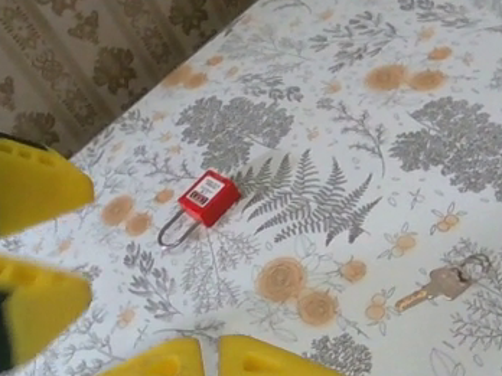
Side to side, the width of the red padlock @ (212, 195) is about 40 millimetres.
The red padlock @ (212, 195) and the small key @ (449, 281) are 214 millimetres apart.
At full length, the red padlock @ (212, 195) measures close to 90 millimetres.
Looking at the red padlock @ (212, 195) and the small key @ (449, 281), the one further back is the red padlock.
